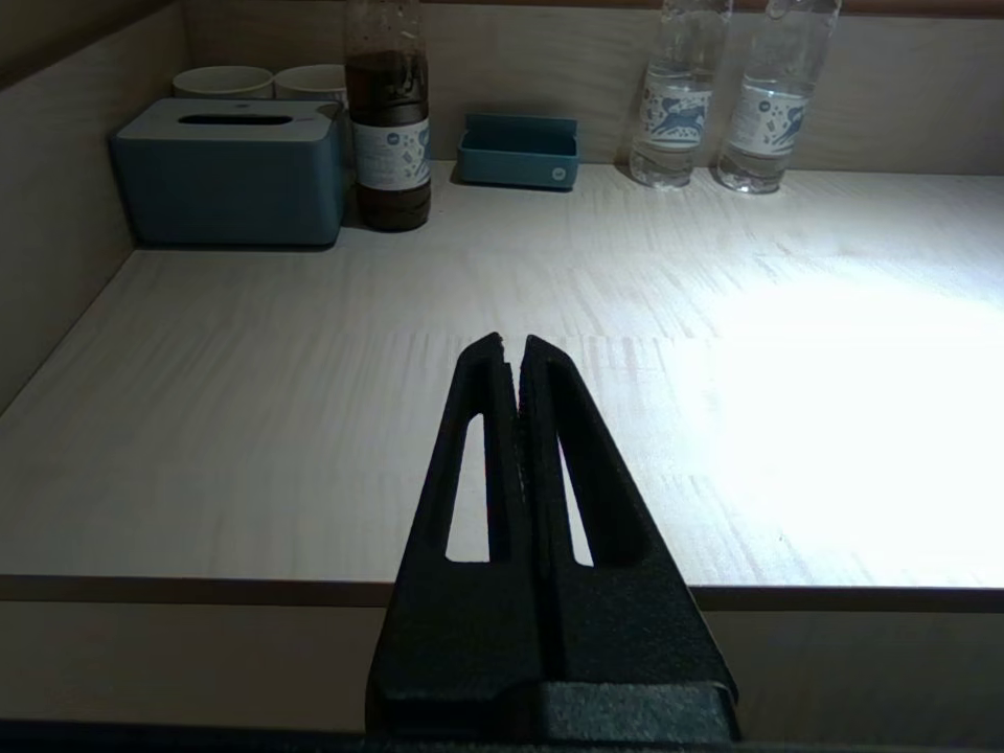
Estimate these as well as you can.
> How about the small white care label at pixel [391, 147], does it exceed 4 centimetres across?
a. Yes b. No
a
